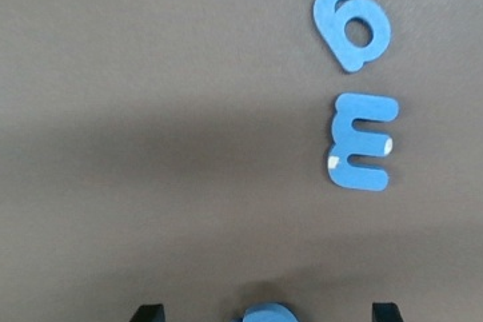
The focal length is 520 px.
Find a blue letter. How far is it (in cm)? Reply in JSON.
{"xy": [354, 107], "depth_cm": 19.5}
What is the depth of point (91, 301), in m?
0.210
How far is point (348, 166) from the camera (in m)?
0.198
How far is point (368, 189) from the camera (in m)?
0.200
